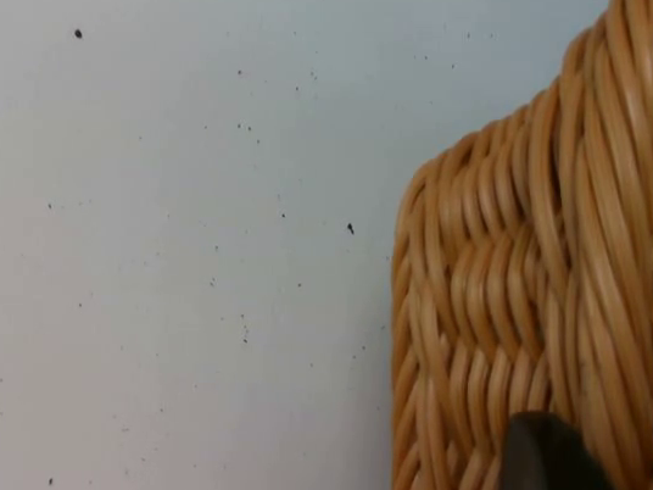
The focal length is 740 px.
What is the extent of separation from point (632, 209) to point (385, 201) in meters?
0.171

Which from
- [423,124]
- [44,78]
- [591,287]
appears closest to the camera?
[591,287]

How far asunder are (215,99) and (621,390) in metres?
0.172

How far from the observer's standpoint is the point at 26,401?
186mm

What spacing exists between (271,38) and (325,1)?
0.038 metres

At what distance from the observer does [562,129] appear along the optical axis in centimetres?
13.0

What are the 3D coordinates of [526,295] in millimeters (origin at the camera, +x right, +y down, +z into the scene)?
(37, 9, 140)

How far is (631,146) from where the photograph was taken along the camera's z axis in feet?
0.392

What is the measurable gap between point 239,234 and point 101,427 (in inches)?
2.85

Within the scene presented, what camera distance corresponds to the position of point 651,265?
0.381ft

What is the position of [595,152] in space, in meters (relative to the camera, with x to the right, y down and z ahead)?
(0.043, -0.015, 0.122)

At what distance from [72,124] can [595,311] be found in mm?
154

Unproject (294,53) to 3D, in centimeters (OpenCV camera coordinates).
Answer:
(-1.2, -7.1, 27.8)

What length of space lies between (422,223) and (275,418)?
3.76 inches

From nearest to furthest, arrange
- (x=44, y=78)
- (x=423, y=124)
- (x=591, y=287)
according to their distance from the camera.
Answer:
(x=591, y=287) → (x=44, y=78) → (x=423, y=124)

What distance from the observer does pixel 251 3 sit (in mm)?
269

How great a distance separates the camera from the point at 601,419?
0.111 meters

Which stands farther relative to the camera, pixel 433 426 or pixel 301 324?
pixel 301 324

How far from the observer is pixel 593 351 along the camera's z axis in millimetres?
114

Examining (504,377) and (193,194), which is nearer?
(504,377)

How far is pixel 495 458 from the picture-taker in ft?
0.465

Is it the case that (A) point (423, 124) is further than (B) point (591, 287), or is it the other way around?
(A) point (423, 124)

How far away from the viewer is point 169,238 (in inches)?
8.71
